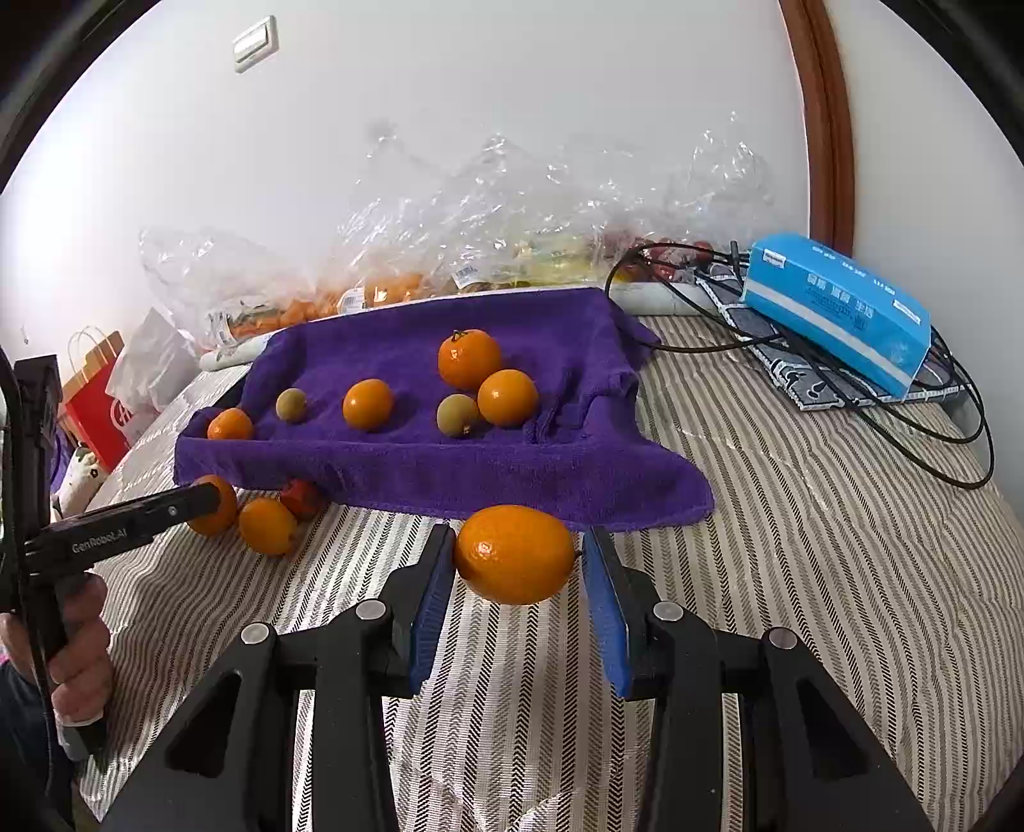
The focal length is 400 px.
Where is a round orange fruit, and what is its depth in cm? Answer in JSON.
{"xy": [506, 400], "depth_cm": 21.8}
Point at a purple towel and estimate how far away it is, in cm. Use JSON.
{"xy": [581, 463], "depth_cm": 15.9}
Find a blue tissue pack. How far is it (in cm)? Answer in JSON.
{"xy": [801, 284], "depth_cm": 21.5}
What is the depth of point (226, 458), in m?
0.22
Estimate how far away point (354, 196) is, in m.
0.40
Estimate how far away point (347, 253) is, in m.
0.44
